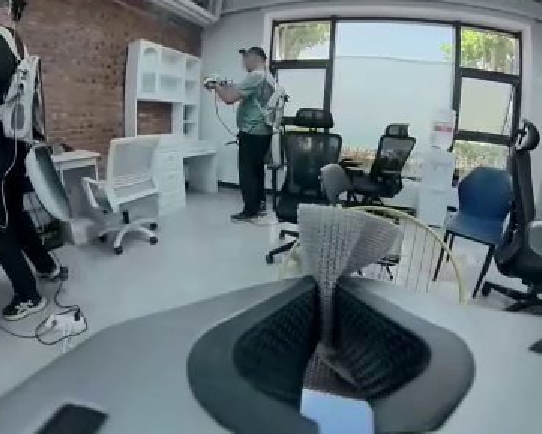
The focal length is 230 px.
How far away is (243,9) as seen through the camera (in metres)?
2.415

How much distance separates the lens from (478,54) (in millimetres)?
1575

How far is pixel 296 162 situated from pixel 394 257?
3.606 ft

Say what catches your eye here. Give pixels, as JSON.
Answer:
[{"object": "cloth", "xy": [341, 242]}]

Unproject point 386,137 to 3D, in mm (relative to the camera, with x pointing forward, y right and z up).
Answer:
(2203, 1284, 866)

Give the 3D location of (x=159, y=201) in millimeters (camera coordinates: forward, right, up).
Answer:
(2410, -1187, 126)

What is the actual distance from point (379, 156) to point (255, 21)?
2527 mm

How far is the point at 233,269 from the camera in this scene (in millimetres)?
1669

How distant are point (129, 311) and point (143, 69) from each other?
93.23 inches

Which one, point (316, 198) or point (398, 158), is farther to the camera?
point (398, 158)

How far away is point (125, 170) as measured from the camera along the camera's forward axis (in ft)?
5.417

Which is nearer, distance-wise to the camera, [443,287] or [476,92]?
[443,287]

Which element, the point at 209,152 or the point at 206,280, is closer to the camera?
the point at 206,280

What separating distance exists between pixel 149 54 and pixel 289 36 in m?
1.890

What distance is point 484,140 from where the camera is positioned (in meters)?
1.939

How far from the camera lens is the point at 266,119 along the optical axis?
1.925 metres

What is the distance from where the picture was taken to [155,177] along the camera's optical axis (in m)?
1.925

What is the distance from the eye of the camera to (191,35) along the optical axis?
266.3 centimetres
